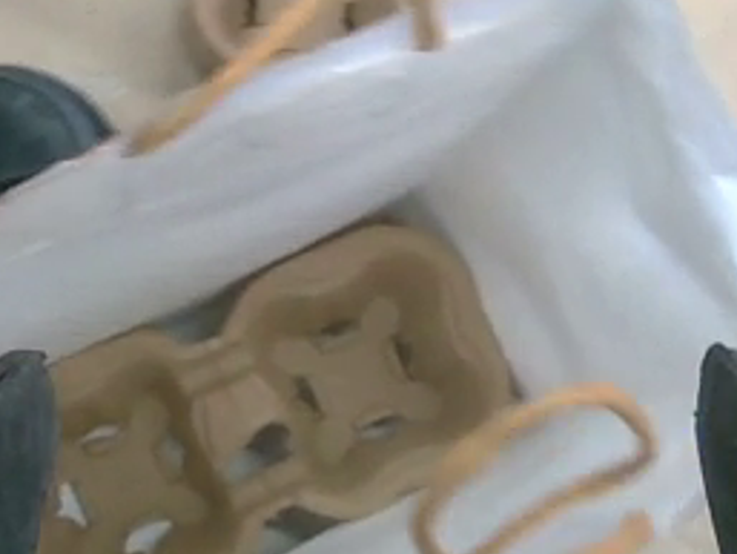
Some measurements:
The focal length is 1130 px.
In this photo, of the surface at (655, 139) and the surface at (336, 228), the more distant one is the surface at (336, 228).
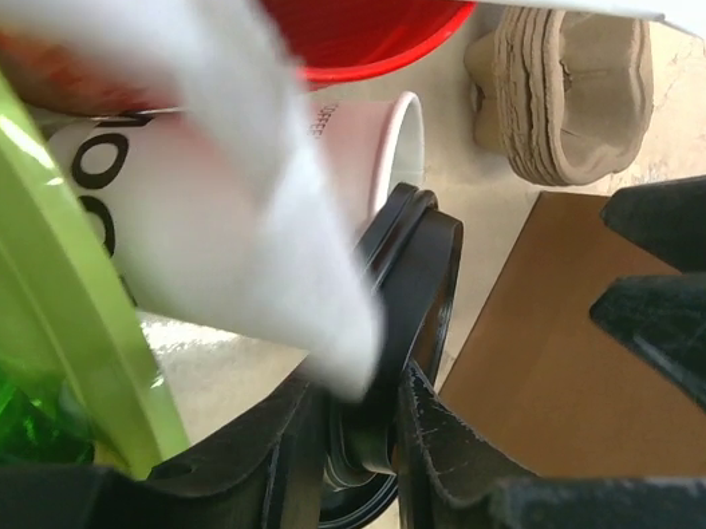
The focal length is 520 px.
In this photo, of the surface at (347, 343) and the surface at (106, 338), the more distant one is the surface at (106, 338).
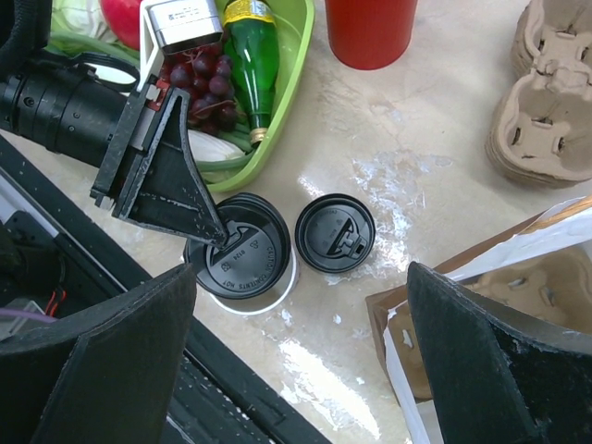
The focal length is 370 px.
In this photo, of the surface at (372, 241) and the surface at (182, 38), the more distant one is the surface at (372, 241).
